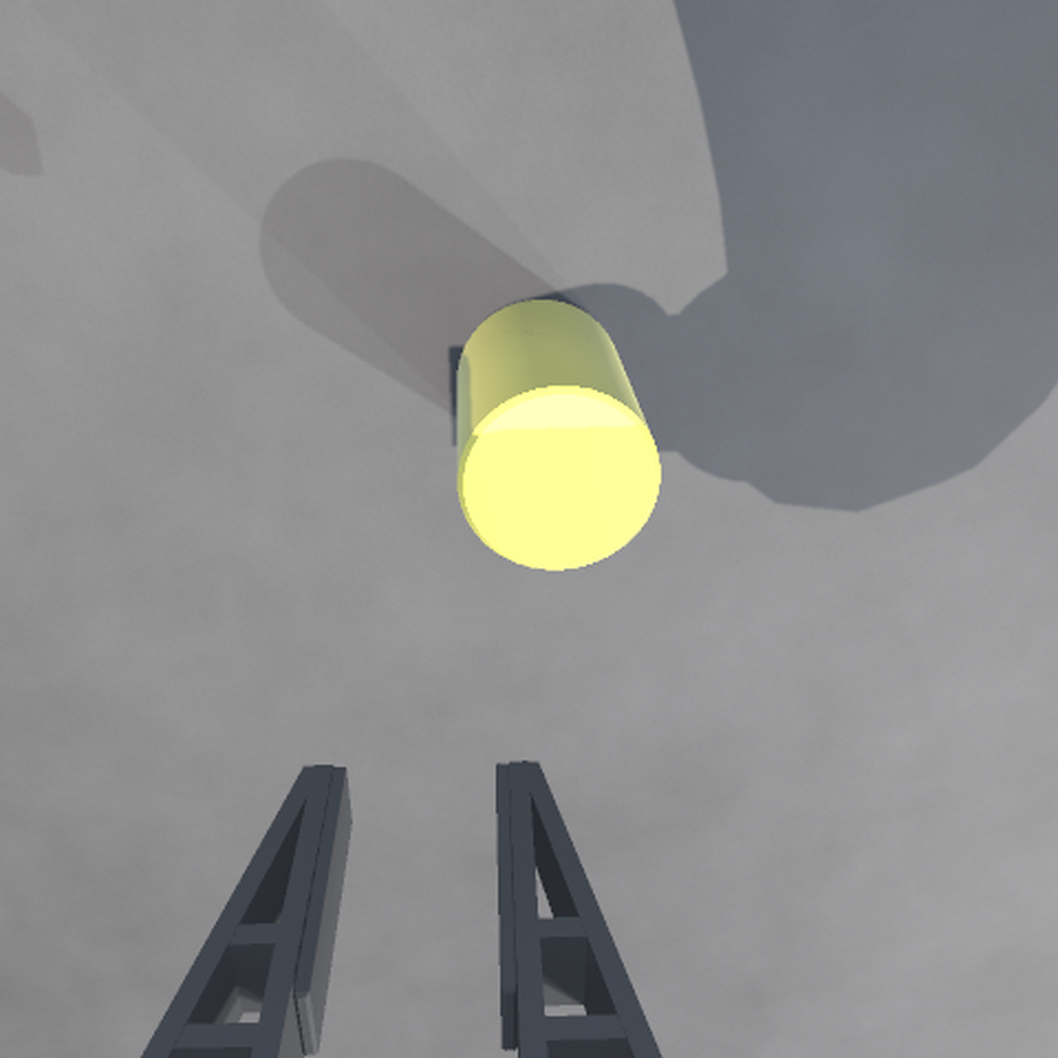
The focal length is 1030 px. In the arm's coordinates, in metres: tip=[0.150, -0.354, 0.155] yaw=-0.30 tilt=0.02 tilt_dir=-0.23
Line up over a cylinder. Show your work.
Cylinder: pixel (552, 439)
Spot straight below the gripper: (437, 437)
Offset right in the image ≈ 0.024 m
Offset up in the image ≈ 0.024 m
Image right, in the arm's axes = (cos(yaw), sin(yaw)) = (cos(-0.30), sin(-0.30)) = (0.955, -0.296)
Image up, in the arm's axes = (-sin(yaw), cos(yaw)) = (0.296, 0.955)
Move = offset right · image right + offset up · image up = 0.024 · (0.955, -0.296) + 0.024 · (0.296, 0.955) = (0.030, 0.016) m
Target = tip + move = (0.150, -0.354) + (0.030, 0.016) = (0.180, -0.338) m
Length of the move = √(0.030² + 0.016²) = 0.034 m
Already lined up (within 0.02 m)? 0.034 ≥ 0.02, so no
